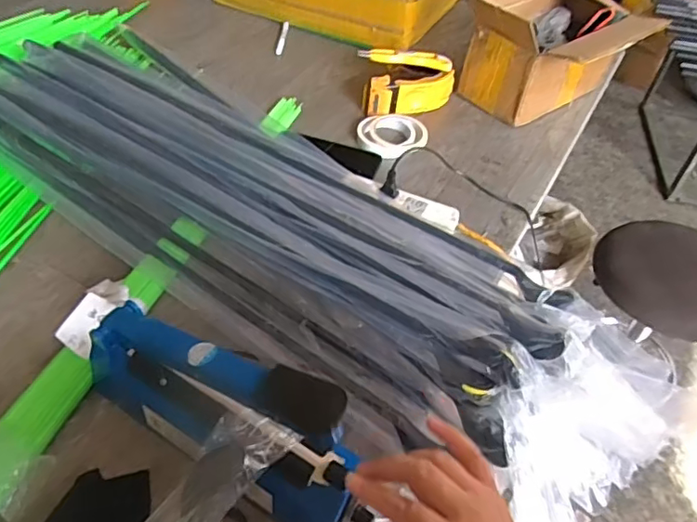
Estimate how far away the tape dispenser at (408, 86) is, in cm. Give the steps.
Opposite edges: (366, 84), (454, 84)
True size ≈ 14.9 cm
Apparent size = 454 − 366 = 88 px
Focal length ≈ 570 px
Depth = focal length × true size ÷ apparent size = 570 × 14.9 ÷ 88 = 96.5 cm
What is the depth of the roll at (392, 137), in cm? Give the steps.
Opposite edges: (356, 137), (428, 137)
True size ≈ 11.5 cm
Apparent size = 428 − 356 = 72 px
Depth = focal length × true size ÷ apparent size = 570 × 11.5 ÷ 72 = 91.0 cm
